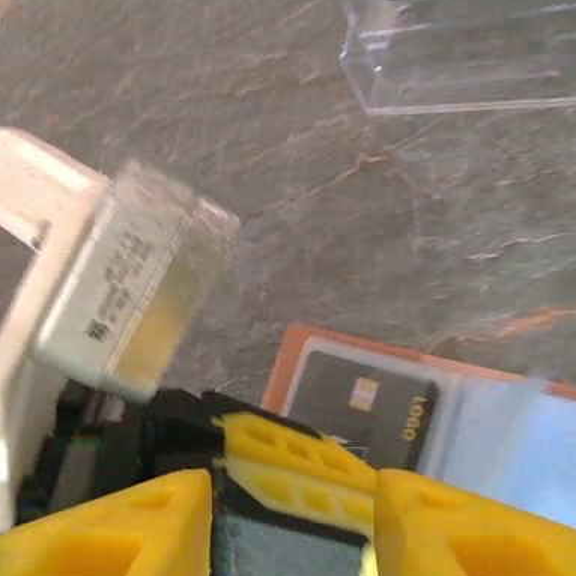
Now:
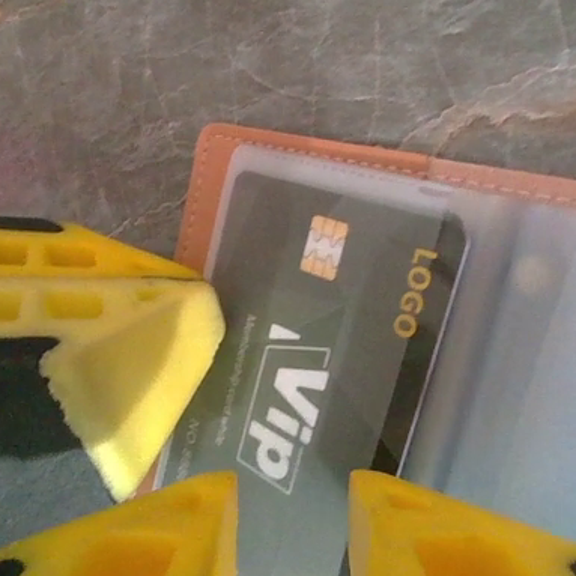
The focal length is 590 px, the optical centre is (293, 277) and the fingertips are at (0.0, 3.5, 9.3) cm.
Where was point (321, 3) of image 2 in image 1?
[373, 275]
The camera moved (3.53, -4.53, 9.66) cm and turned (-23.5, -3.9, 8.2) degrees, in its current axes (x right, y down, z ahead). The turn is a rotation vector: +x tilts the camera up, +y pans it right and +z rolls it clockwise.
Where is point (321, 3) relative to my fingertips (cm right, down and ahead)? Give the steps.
In image 1: (373, 275)
Lens distortion: small
Corrected for the turn = (373, 275) rotated by (23.5, 3.9, -8.2) degrees = (405, 1)
Disparity in x = 405 - 321 = 84 px
Pixels from centre = 405 - 293 = 112 px
Depth = (focal length * move right - pixels from centre * move ahead) / disparity = (590 * 3.53 - 112 * 9.66) / 84 = (2082.7 - 1081.92) / 84 = 1000.78 / 84 = 11.9 cm
Right of the camera = (x - centre x) * depth / focal length = (321 - 293) * 11.9 / 590 = 0.6 cm
Down from the camera = (y - centre y) * depth / focal length = (3 - 277) * 11.9 / 590 = -5.5 cm
From the fingertips = (right, down, depth) - fingertips = (0.6, -5.5, 11.9) - (0.0, 3.5, 9.3) = (0.6, -9.0, 2.6) cm
Between the fingers? no
